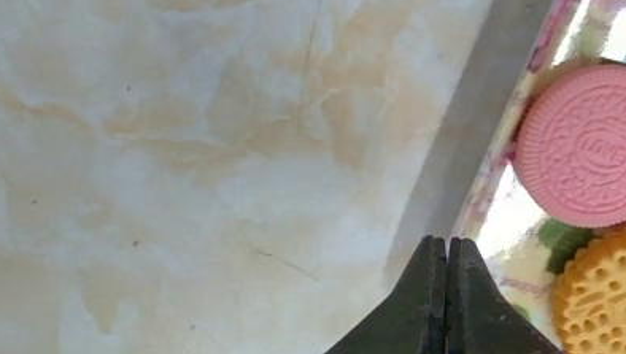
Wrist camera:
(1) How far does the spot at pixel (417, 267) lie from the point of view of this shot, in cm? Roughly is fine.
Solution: roughly 12 centimeters
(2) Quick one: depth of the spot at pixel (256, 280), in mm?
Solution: roughly 191 millimeters
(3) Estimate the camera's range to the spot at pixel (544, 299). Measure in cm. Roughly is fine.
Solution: roughly 19 centimeters
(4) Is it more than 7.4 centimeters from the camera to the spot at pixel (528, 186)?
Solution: yep
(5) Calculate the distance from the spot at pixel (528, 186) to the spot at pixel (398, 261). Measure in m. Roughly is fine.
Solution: roughly 0.04 meters
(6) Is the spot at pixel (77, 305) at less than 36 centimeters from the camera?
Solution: yep
